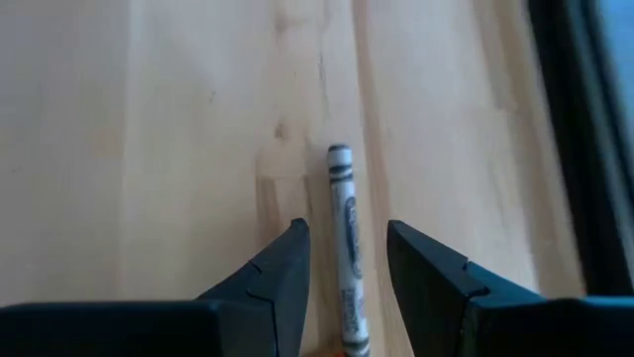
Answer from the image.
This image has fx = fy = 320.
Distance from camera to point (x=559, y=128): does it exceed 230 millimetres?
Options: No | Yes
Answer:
No
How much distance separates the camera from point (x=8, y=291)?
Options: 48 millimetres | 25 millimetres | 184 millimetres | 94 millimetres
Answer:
94 millimetres
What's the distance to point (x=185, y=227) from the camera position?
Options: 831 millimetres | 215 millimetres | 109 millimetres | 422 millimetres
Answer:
109 millimetres
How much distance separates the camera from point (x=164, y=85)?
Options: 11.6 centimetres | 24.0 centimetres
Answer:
11.6 centimetres
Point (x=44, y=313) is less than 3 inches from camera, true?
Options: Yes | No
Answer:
Yes
